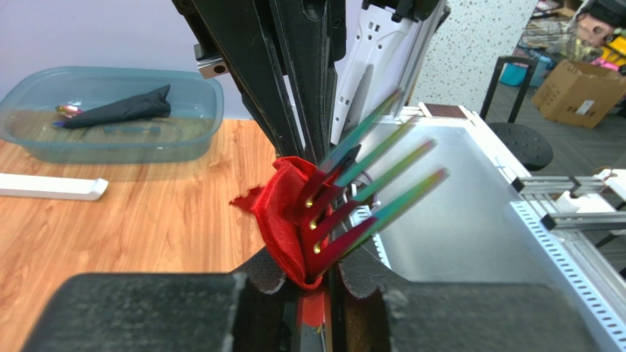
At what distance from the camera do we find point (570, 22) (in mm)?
3433

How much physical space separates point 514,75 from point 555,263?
295.5 centimetres

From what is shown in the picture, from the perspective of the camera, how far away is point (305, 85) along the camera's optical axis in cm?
11.9

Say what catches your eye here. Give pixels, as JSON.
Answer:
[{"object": "fork", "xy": [367, 190]}]

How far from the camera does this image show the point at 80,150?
55.0 centimetres

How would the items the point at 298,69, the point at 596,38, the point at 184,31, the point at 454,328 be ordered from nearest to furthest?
the point at 454,328, the point at 298,69, the point at 184,31, the point at 596,38

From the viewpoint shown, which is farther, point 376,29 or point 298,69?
point 376,29

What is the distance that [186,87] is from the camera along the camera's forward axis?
709 millimetres

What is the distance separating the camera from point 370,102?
457 millimetres

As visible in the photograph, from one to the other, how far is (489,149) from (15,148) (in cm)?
104.4

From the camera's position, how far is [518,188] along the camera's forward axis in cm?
73.2

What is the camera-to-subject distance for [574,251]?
2.064 feet

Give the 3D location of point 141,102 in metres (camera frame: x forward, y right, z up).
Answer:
(0.672, -0.375, 0.164)

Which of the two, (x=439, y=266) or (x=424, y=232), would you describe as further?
(x=424, y=232)

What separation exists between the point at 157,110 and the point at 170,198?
0.242 metres

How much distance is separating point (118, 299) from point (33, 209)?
0.627 metres

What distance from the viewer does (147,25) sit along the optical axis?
0.634 m

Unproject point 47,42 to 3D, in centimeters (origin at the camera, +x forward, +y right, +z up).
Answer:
(61.9, -53.2, 26.9)
